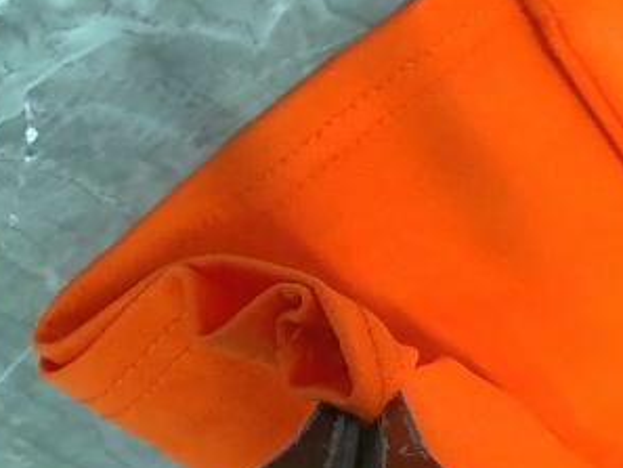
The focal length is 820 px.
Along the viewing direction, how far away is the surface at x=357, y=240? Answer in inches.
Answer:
Approximately 7.4 inches.
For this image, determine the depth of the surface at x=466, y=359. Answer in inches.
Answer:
8.3 inches or so.
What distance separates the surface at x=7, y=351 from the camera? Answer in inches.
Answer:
Roughly 7.0 inches from the viewpoint.
